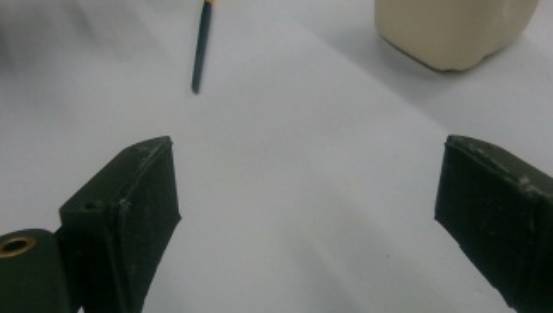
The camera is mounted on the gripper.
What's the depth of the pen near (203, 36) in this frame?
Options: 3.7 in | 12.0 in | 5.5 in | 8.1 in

12.0 in

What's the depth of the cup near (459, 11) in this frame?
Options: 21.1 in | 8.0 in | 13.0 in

8.0 in

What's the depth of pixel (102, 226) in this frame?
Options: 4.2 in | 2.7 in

2.7 in

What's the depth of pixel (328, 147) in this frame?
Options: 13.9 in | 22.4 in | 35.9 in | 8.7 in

8.7 in

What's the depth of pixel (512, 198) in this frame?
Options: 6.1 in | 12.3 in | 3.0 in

3.0 in

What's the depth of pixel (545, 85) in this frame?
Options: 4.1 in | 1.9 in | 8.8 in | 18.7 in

8.8 in

